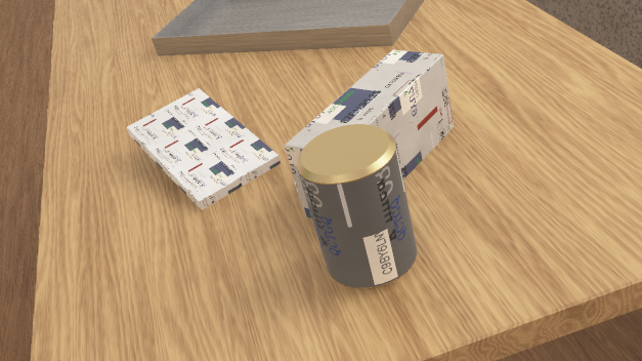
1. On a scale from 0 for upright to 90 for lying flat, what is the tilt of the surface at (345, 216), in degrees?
0 degrees
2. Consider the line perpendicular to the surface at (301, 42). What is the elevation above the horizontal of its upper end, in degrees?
0 degrees
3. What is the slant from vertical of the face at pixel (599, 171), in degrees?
90 degrees
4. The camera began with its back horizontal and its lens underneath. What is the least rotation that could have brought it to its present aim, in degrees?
57 degrees
